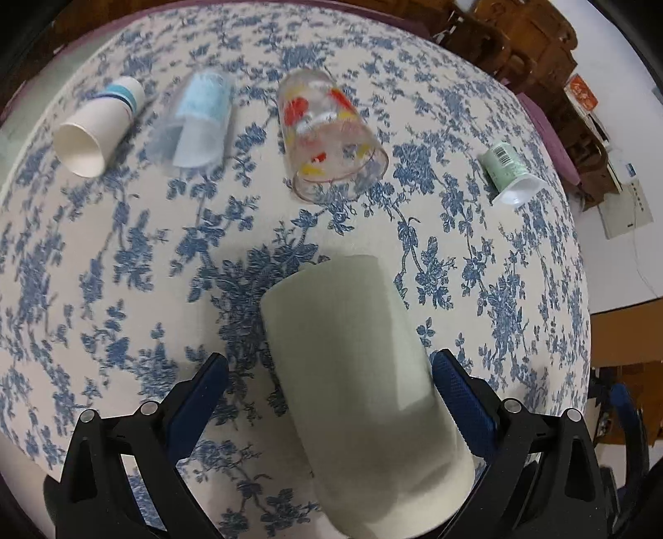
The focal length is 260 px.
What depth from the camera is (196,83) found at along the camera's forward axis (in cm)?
12.3

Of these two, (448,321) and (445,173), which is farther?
(445,173)

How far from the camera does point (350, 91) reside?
0.23 meters

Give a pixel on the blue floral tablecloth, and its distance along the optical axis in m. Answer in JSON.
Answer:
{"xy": [124, 249], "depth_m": 0.140}

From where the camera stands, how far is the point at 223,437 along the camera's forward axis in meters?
0.13

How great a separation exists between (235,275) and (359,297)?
0.291 feet

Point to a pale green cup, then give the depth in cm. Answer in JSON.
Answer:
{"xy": [361, 386], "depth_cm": 10.3}

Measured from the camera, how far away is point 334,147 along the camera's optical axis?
131 millimetres

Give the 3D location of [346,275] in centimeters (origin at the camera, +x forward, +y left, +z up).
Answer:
(11.8, -0.7, 0.3)

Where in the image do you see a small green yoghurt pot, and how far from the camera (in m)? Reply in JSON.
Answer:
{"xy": [512, 172], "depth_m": 0.207}

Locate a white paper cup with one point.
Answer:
(97, 127)

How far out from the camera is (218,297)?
0.15m

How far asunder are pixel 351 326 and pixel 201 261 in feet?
0.36

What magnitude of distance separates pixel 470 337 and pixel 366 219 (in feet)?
0.45

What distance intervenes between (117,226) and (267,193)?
12.5 centimetres

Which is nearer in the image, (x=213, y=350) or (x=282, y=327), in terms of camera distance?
(x=282, y=327)

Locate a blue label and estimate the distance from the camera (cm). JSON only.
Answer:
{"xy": [199, 120], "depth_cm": 12.4}

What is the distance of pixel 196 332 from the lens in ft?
0.47

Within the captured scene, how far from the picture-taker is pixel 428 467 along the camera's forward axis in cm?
9.1

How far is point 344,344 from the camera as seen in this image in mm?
109

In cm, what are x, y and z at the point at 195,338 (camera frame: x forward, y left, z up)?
(14.4, 8.7, -3.6)

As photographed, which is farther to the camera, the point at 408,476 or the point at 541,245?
the point at 541,245
